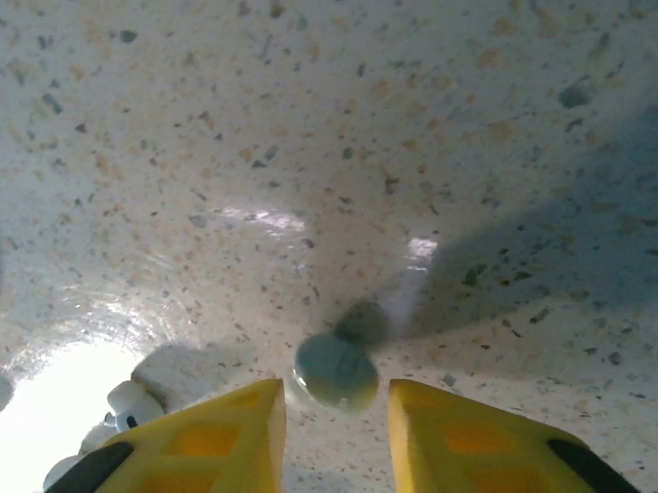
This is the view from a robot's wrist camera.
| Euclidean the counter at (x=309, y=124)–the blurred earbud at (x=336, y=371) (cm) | 5.4 |
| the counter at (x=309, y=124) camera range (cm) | 7.4 |
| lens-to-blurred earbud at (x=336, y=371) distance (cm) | 9.2 |
